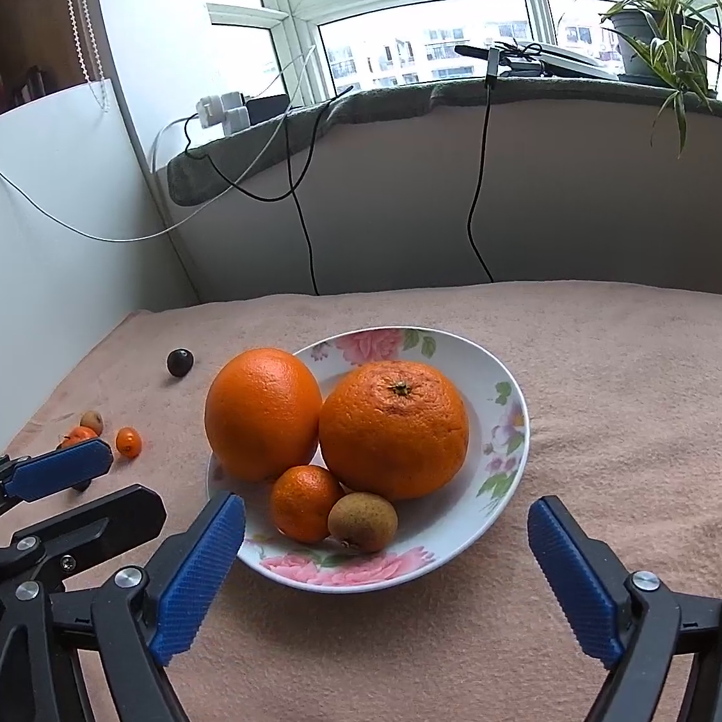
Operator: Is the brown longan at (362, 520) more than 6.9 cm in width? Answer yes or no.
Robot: No.
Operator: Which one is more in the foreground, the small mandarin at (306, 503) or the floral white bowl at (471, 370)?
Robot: The small mandarin.
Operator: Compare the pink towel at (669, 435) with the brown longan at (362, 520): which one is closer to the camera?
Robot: The brown longan.
